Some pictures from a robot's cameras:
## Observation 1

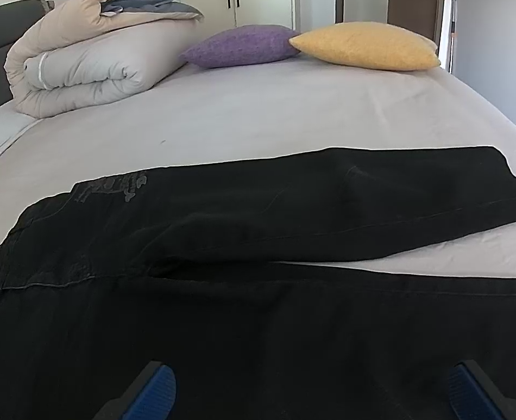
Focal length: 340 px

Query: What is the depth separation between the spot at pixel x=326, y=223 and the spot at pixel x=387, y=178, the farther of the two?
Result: roughly 0.057 m
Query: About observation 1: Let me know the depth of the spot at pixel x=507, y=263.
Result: roughly 0.259 m
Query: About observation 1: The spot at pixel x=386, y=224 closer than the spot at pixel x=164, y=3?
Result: yes
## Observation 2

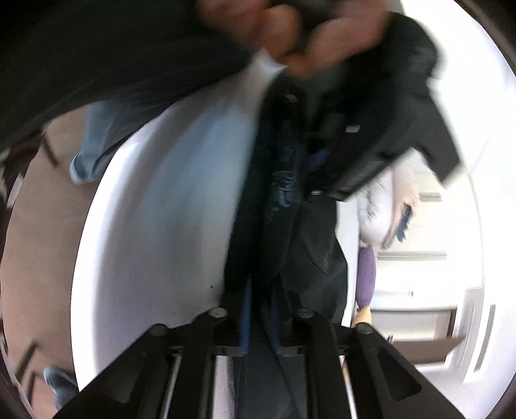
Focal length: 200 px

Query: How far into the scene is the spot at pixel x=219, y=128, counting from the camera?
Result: roughly 0.132 m
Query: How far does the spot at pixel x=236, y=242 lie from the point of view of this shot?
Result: roughly 0.132 m
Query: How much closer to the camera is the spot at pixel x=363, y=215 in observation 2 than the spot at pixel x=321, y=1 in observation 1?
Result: 1.945 m
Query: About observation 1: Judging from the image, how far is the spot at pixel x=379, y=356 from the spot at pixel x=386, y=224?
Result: roughly 0.150 m
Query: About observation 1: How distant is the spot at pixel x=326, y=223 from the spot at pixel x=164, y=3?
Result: roughly 1.359 m
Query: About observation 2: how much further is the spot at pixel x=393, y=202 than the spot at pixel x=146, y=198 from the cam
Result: roughly 0.936 m
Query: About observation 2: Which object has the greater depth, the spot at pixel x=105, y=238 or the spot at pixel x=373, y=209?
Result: the spot at pixel x=373, y=209
